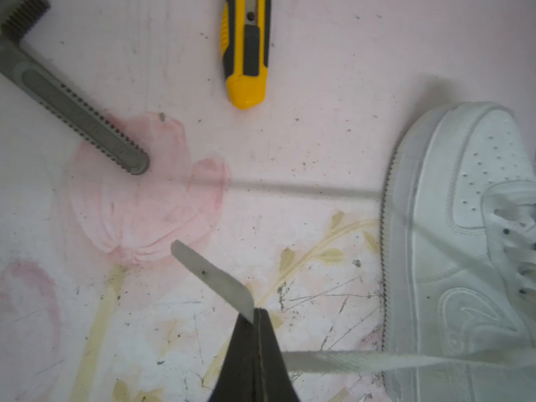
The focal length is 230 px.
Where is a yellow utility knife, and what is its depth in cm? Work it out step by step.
Position in the image: (246, 14)
Opposite edges: (222, 52), (268, 55)
Apparent size = √((268 - 222)² + (55 - 52)²) = 46 px
Physical size ≈ 3.3 cm
Distance = focal length × physical size / apparent size = 230 × 3.3 / 46 = 16.5 cm
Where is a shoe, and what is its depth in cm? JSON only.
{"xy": [480, 270], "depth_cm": 16.2}
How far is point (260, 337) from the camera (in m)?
0.076
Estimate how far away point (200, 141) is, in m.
0.174
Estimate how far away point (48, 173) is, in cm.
15.3
